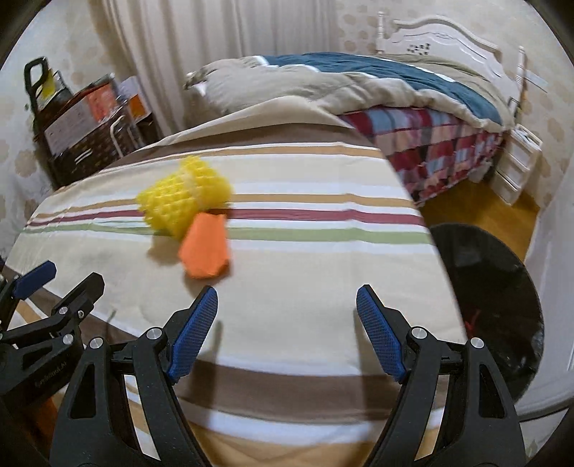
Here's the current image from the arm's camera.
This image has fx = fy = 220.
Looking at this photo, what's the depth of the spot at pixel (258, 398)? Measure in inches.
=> ~3.7 inches.
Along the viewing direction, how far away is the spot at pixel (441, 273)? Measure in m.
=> ~0.132 meters.
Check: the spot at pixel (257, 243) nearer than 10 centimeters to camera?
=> No.
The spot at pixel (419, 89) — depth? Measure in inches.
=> ~16.7 inches.
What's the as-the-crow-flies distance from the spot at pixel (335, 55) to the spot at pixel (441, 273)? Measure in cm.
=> ~184.6 centimeters.
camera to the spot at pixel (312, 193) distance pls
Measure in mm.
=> ~197 millimeters.
